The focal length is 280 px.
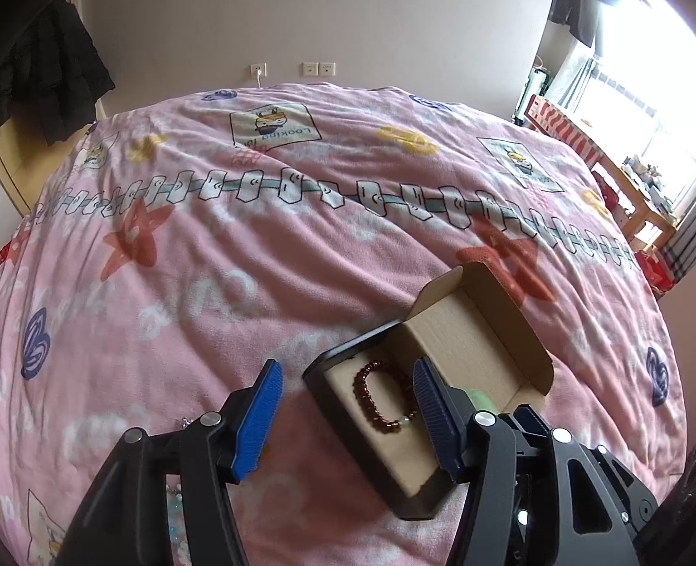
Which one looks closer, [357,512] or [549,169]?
[357,512]

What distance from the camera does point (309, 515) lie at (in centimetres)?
18.0

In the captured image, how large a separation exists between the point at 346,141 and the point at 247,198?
0.21 metres

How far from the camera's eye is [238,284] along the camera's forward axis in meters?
0.29

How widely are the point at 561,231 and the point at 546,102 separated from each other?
156.0 cm

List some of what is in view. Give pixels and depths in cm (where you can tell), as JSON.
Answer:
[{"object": "dark red bead bracelet", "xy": [375, 397]}, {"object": "open cardboard box", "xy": [479, 336], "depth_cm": 26.8}, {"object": "green jade bangle", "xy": [479, 397]}]

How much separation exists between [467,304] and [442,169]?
9.18 inches

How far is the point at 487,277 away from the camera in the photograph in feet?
0.91

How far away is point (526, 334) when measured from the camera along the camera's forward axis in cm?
25.0

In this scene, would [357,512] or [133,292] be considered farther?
[133,292]

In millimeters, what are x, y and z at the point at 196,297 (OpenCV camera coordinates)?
(-171, 14, 281)

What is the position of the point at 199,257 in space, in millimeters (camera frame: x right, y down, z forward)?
(-180, -33, 305)

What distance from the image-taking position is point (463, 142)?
0.51m

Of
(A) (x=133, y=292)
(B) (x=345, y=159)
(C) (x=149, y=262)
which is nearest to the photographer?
(A) (x=133, y=292)

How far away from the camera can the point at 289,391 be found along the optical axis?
240mm

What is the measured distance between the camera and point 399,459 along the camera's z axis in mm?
204

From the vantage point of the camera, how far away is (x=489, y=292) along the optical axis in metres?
0.28

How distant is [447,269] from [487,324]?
86 mm
